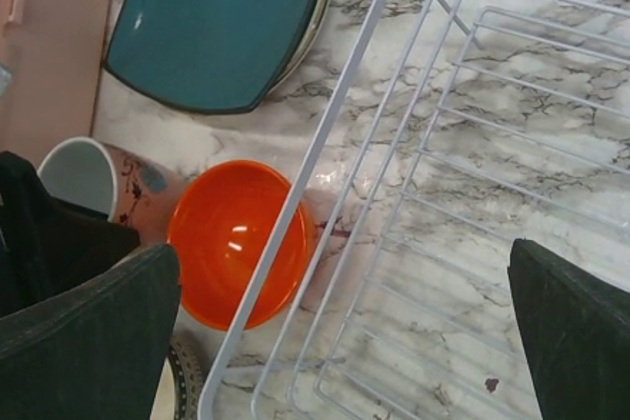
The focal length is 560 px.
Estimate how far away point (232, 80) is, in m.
0.412
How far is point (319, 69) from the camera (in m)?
0.431
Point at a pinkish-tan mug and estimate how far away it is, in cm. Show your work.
Position in the image: (86, 173)
Endpoints: (51, 151), (171, 214)
Size in pixels = √((171 - 51)² + (214 - 151)²) = 136 px
Real size ≈ 9.2 cm
Distance from the camera = focal length · real size / size in pixels = 560 · 9.2 / 136 = 37.9 cm
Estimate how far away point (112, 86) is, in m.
0.517
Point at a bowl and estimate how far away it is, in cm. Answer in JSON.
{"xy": [226, 213], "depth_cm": 40.4}
